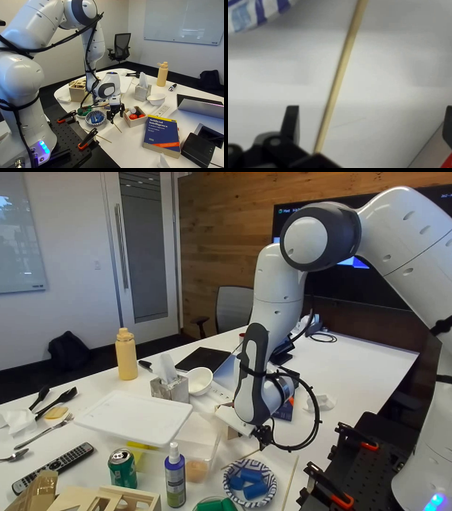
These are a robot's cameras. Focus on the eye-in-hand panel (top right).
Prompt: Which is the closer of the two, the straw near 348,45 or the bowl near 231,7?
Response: bowl

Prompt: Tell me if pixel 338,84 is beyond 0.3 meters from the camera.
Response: No.

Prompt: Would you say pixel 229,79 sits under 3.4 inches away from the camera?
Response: No.

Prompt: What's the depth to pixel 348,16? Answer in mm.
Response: 165

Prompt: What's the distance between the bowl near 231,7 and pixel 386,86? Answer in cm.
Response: 11.4

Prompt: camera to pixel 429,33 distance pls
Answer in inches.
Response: 6.9

